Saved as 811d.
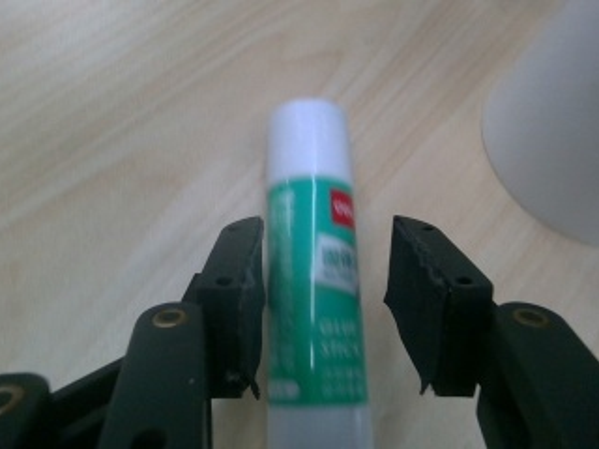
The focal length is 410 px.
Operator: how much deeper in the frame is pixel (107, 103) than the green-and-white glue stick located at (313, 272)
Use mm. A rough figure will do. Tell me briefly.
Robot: Roughly 49 mm farther from the camera.
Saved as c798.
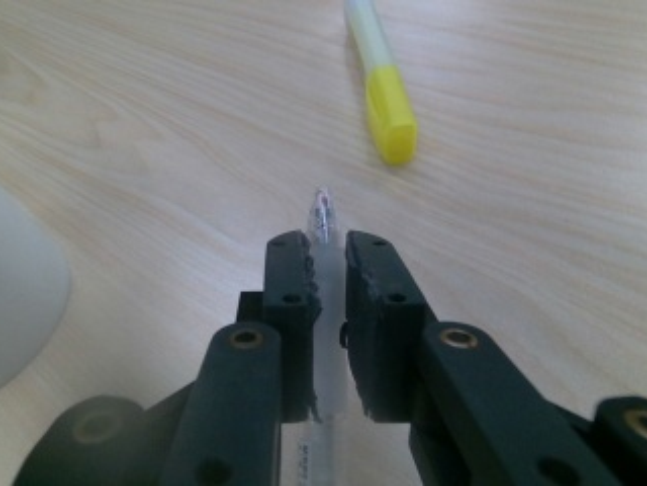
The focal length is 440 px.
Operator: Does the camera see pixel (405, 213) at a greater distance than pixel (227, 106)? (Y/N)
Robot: N
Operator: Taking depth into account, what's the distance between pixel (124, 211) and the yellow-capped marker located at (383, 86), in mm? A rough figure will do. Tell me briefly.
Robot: About 132 mm apart.
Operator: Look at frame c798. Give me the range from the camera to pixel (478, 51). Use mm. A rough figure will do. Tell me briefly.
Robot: Estimated at 239 mm.
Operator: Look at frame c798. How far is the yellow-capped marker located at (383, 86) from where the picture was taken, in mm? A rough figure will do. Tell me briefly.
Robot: I'd say 194 mm.
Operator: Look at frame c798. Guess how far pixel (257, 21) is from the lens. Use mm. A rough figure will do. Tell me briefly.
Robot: Looks like 284 mm.
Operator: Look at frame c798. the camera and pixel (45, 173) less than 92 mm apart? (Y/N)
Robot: N
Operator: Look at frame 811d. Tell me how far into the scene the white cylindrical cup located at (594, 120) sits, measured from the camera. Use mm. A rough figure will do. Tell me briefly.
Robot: Roughly 115 mm from the viewpoint.
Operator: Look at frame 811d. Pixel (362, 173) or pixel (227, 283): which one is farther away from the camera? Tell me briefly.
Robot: Pixel (362, 173) is the farther one.
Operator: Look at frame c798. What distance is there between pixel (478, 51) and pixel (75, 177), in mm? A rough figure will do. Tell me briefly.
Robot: ~222 mm
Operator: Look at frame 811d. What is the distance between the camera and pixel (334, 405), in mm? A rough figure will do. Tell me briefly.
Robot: Maybe 94 mm.
